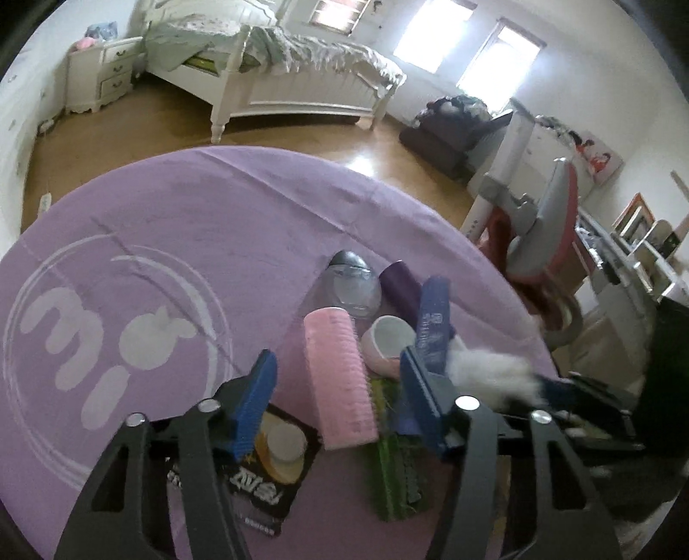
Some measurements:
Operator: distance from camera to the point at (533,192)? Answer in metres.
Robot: 1.771
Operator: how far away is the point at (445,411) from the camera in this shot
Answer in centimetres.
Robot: 6.6
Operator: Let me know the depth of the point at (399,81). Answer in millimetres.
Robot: 2038
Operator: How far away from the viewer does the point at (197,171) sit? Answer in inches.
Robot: 7.4
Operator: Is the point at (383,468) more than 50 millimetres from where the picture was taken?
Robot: yep
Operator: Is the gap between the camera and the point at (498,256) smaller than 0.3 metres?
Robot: nope
